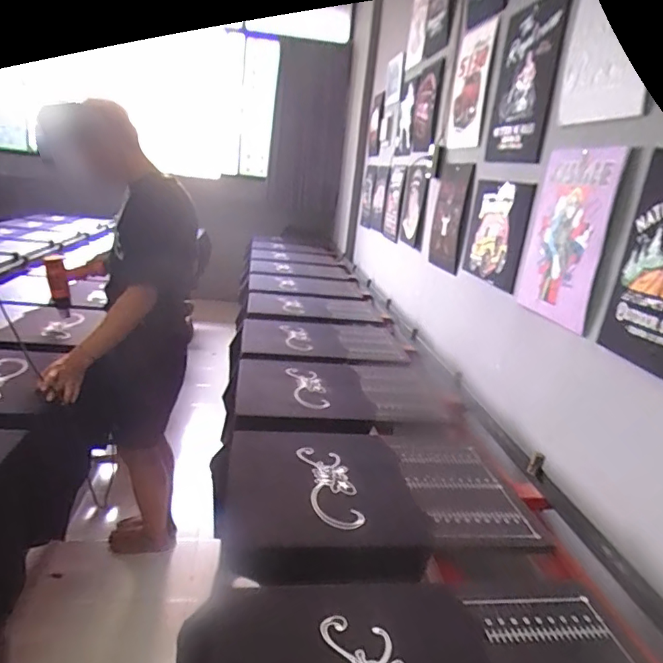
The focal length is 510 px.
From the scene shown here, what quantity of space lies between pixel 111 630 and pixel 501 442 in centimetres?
126.6

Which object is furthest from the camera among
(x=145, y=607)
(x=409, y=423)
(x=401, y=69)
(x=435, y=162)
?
(x=401, y=69)

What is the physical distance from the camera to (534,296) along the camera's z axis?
1329mm

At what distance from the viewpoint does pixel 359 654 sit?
0.675 metres

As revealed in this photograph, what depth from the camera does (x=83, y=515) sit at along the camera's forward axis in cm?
219.2

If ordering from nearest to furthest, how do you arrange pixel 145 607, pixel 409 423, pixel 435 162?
pixel 409 423 → pixel 145 607 → pixel 435 162

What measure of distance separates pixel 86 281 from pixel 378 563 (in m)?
1.460

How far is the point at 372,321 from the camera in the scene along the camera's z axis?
88.03 inches

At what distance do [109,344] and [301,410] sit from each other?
51.3 cm

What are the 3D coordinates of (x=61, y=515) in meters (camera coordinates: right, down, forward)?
(-0.604, 0.412, 1.146)

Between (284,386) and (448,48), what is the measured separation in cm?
142.0

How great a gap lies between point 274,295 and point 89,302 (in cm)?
75.4

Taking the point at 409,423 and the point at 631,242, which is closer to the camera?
the point at 631,242

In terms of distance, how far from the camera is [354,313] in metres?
2.331

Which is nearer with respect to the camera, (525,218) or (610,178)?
(610,178)

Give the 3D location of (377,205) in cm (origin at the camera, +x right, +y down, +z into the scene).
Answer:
(26.0, -71.1, 289.4)

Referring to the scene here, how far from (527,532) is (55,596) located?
1517mm

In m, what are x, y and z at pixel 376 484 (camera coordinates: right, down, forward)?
(0.092, 0.310, 1.044)

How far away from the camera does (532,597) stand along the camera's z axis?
81.3 centimetres

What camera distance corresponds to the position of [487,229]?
5.220 feet

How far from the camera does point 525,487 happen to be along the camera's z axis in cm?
111.5

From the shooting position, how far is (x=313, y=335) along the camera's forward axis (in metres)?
1.890

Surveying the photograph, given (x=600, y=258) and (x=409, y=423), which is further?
(x=409, y=423)
